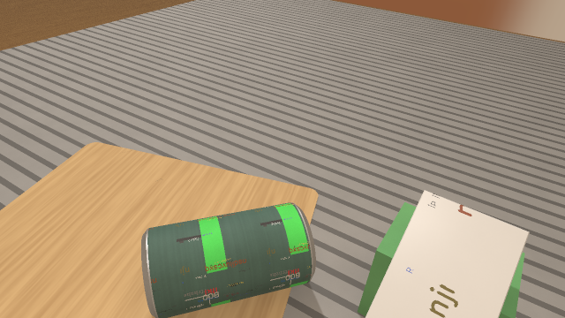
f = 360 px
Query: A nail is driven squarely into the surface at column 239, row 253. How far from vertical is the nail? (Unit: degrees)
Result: Roughly 37°.
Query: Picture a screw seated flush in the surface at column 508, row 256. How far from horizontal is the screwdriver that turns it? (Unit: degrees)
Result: Roughly 57°.
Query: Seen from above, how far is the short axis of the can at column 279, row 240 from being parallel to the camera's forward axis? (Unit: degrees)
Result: Roughly 17°.
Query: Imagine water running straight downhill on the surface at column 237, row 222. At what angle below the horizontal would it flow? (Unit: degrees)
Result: Roughly 8°.
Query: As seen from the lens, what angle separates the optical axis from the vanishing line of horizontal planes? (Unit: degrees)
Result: Roughly 36°.
